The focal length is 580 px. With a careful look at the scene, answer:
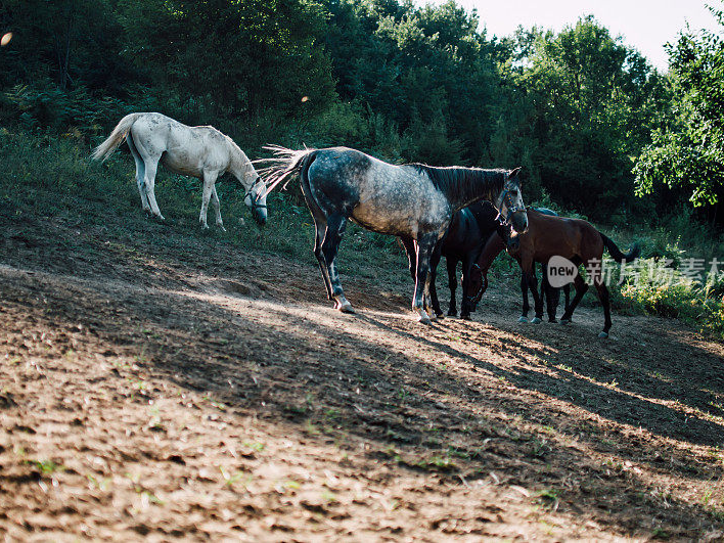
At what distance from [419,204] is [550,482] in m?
4.49

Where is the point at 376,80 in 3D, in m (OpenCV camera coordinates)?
(0.72, -9.32, 28.03)

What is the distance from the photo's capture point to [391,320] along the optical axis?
696 centimetres

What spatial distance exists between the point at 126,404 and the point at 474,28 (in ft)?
157

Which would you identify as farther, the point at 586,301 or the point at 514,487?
the point at 586,301

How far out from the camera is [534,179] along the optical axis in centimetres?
2262

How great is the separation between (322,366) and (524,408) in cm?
161

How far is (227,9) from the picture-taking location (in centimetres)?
1579

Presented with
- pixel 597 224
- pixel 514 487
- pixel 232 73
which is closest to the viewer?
pixel 514 487

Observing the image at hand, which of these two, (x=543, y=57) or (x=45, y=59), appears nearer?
(x=45, y=59)

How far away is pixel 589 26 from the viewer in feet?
121

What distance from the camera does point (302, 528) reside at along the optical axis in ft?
6.98

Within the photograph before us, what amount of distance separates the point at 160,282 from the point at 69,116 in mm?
9685

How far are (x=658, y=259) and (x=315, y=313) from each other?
12.9m

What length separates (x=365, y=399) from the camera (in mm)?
3791

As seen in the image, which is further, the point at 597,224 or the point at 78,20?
the point at 597,224

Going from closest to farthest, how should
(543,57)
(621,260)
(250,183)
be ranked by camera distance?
(621,260), (250,183), (543,57)

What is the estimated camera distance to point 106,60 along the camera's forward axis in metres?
18.1

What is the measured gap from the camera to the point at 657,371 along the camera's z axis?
7.49m

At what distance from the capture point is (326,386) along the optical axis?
12.6 feet

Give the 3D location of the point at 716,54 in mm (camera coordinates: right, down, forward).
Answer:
(7888, -4825, 12763)

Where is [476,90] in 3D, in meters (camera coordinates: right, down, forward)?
(6.69, -10.62, 33.71)

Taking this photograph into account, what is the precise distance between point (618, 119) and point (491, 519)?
31265 millimetres
